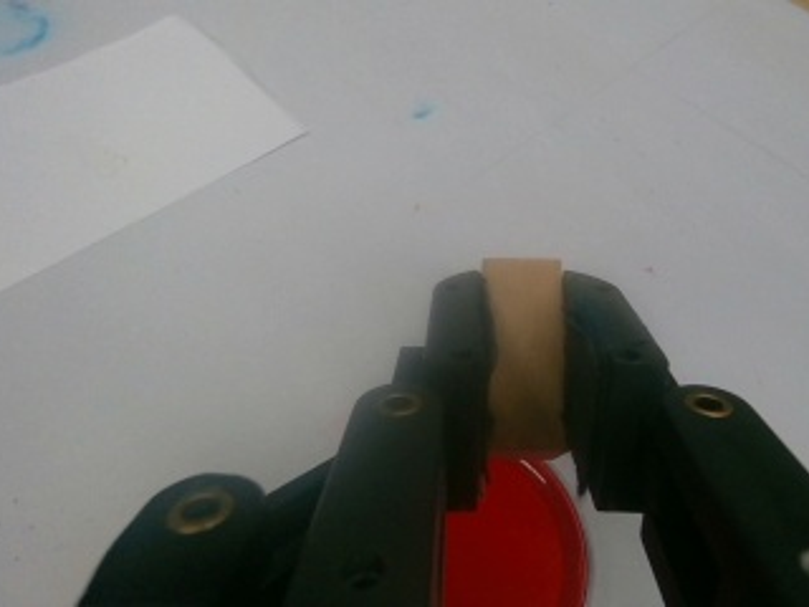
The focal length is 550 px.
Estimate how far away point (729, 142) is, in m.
0.281
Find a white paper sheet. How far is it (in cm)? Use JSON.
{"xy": [82, 145], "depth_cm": 22.9}
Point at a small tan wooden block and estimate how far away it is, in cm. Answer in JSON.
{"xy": [524, 282], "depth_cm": 10.2}
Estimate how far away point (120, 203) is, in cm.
21.7
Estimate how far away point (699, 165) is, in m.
0.269
